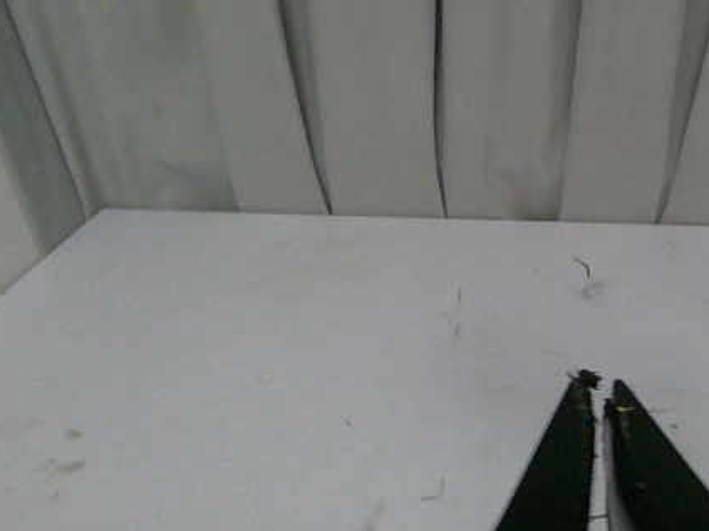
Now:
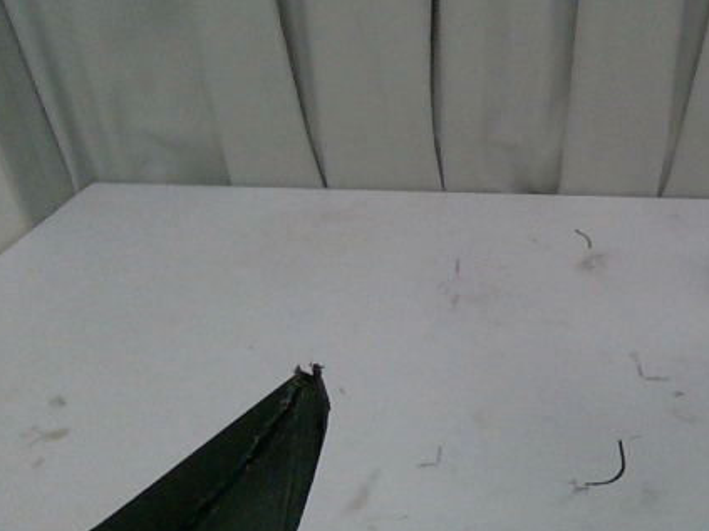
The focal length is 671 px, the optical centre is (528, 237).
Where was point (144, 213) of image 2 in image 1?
[154, 239]
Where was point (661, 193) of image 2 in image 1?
[659, 220]
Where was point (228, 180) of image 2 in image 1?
[235, 206]
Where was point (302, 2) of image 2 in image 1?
[309, 37]
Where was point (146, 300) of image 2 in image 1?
[157, 329]
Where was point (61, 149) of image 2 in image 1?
[72, 176]
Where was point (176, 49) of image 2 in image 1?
[186, 81]
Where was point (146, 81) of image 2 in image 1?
[156, 111]
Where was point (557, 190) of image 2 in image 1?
[557, 216]
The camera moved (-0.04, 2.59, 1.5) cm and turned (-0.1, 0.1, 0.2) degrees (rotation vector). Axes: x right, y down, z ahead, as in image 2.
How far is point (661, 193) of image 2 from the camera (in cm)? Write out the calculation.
Same point in image 1: (659, 220)
Lens distortion: small
Without the rotation = (659, 220) rotated by (0.1, -0.1, -0.2) degrees = (658, 218)
Disparity in y = 218 - 193 = 25 px
Pixels from centre = 218 - 237 = -19 px
Depth = (focal length * move down - pixels from centre * move ahead) / disparity = (671 * 2.59 - (-19) * 1.5) / 25 = (1737.89 - (-28.5)) / 25 = 1766.39 / 25 = 70.7 cm
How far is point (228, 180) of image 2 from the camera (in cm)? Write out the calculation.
Same point in image 1: (235, 206)
Lens distortion: small
Without the rotation = (235, 206) rotated by (0.1, -0.1, -0.2) degrees = (233, 206)
Disparity in y = 206 - 180 = 26 px
Pixels from centre = 206 - 237 = -31 px
Depth = (focal length * move down - pixels from centre * move ahead) / disparity = (671 * 2.59 - (-31) * 1.5) / 26 = (1737.89 - (-46.5)) / 26 = 1784.39 / 26 = 68.6 cm
